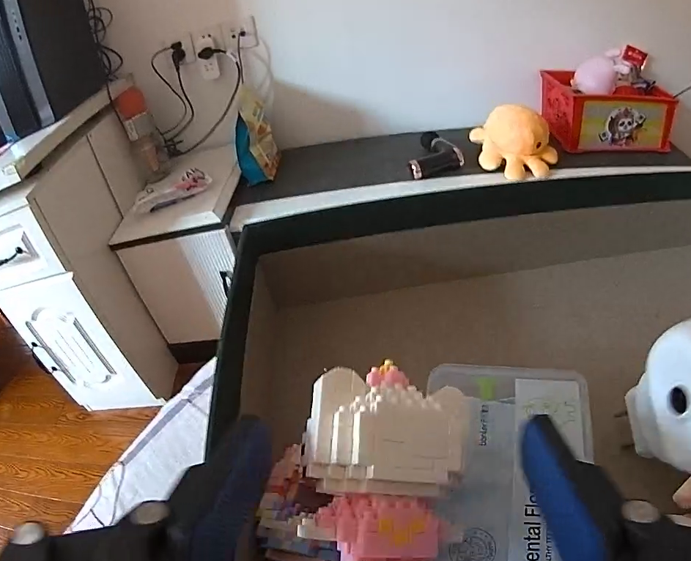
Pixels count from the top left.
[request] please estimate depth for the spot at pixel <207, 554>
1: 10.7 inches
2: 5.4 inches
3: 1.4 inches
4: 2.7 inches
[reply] 4
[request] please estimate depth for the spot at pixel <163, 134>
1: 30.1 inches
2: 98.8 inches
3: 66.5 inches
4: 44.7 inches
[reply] 4
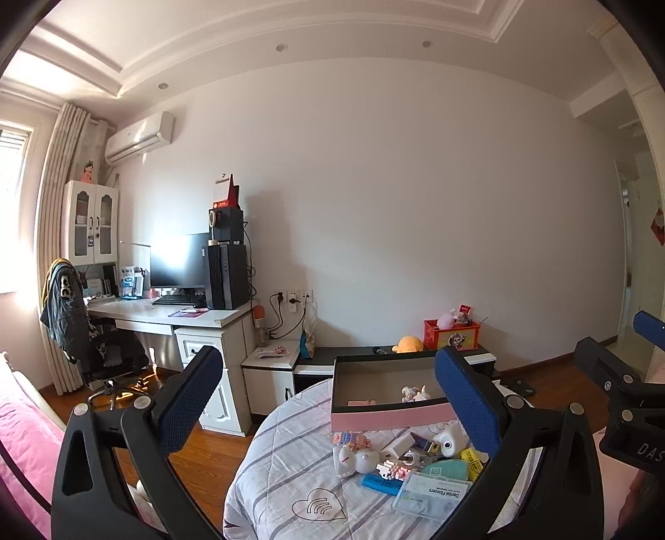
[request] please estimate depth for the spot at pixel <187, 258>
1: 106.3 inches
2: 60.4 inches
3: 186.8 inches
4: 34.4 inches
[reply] 2
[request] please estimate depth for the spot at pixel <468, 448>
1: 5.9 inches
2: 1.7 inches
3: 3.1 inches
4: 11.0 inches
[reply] 4
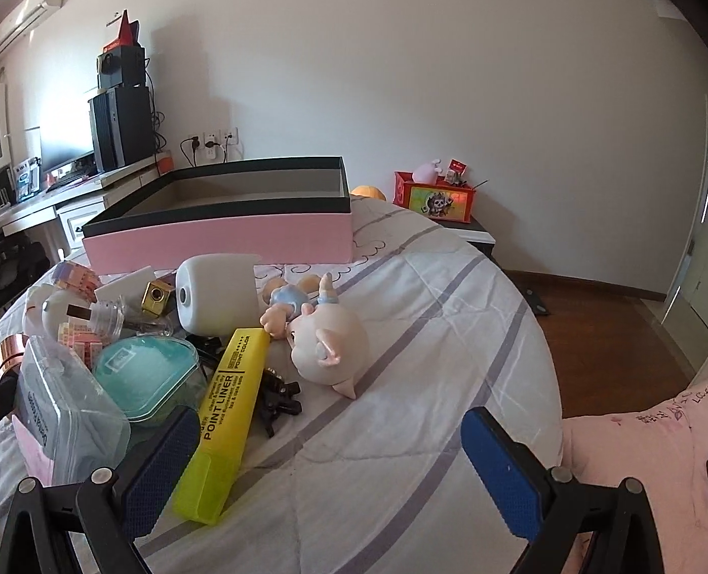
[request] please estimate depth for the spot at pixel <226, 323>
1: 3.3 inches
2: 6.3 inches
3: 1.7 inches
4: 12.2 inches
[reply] 2
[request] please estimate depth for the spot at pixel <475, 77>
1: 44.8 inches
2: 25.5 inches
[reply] 1
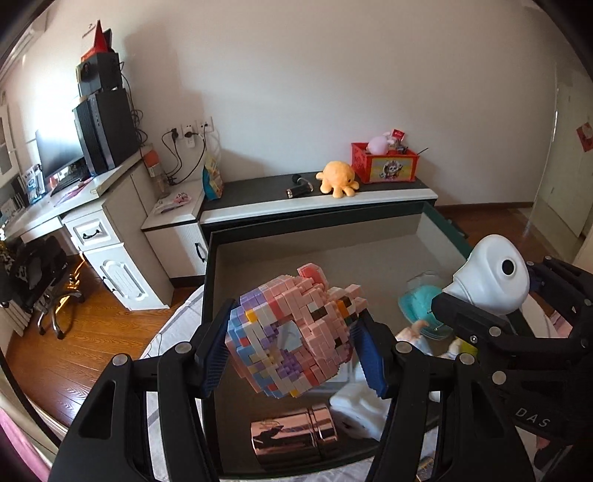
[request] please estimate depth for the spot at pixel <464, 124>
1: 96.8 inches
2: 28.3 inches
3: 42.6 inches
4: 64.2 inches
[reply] 3
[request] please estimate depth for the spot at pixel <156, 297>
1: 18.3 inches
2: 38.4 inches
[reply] 2
